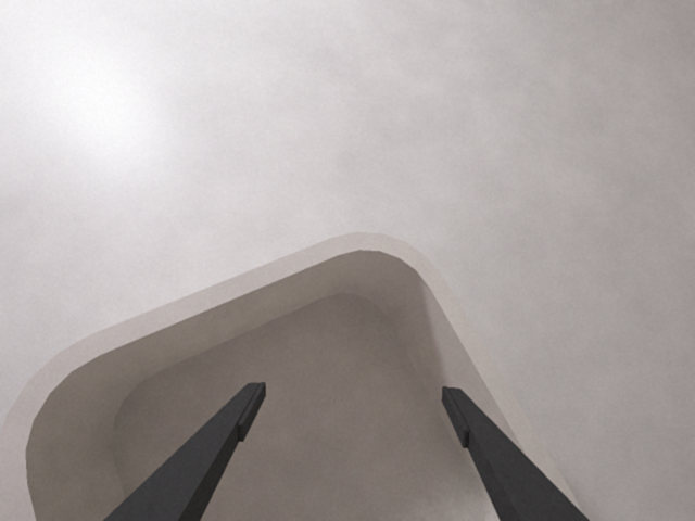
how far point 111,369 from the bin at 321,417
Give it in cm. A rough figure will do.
10 centimeters
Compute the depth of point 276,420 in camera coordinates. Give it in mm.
187 millimeters
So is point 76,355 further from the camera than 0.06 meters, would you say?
yes
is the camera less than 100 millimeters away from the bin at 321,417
no
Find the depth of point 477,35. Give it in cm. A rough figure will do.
31 centimeters
